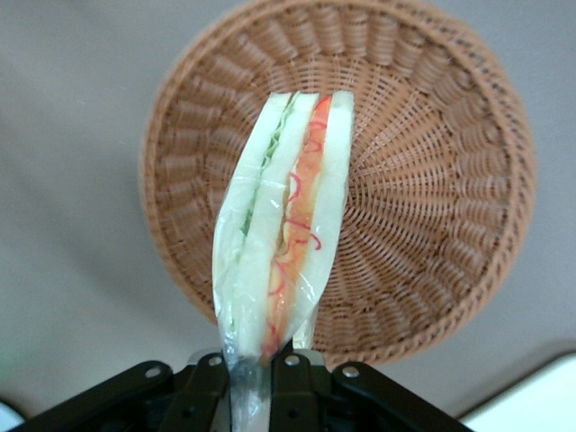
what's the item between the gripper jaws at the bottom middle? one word Sandwich
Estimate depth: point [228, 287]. Around 13.2cm.
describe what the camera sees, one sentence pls A black gripper is holding a plastic-wrapped white-bread sandwich above a round woven basket on a grey surface.
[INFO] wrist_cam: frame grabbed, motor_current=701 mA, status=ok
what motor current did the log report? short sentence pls The log reported a motor current of 701 mA.
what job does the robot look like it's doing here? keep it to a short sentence It seems to be moving a wrapped sandwich into or out of a basket.
